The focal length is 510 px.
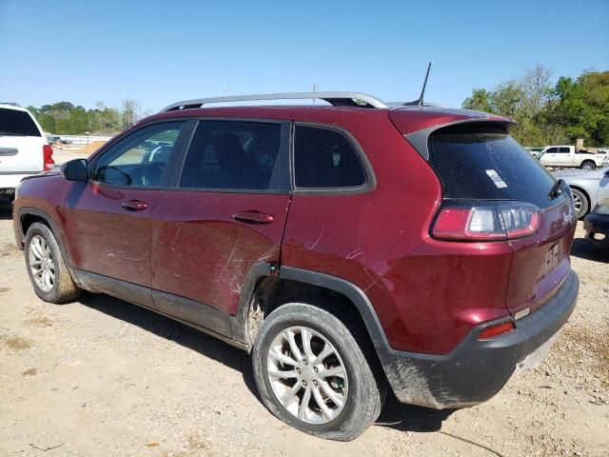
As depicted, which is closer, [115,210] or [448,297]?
[448,297]

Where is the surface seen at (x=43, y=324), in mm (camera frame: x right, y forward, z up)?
(-2178, 4246, -798)

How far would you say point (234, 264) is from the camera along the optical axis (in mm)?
2973

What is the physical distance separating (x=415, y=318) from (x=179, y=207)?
1.72m

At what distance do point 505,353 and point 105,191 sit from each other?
3.01 meters

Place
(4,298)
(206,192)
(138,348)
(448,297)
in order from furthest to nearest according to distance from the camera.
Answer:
(4,298) > (138,348) > (206,192) > (448,297)

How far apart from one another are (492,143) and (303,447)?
1.93m

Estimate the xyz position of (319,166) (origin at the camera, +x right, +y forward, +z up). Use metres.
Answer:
(0.08, 2.77, 0.34)

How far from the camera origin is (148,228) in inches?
136

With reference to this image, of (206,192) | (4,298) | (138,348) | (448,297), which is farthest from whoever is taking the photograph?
(4,298)

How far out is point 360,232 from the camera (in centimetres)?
246

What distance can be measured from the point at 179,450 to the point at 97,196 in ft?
6.90

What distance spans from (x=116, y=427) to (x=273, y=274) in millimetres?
1229

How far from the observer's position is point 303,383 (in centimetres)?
279

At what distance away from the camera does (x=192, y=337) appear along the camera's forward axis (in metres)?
4.08

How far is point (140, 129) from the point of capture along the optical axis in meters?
3.84

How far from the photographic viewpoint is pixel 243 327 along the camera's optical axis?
3037 mm

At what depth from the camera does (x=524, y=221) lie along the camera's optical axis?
7.69 ft

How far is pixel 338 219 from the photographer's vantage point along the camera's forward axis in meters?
2.56

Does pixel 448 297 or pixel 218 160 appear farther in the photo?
pixel 218 160

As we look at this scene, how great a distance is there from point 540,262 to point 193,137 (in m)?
2.25

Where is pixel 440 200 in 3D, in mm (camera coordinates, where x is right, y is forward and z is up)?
(618, 2322, 128)

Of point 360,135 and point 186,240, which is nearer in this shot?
point 360,135
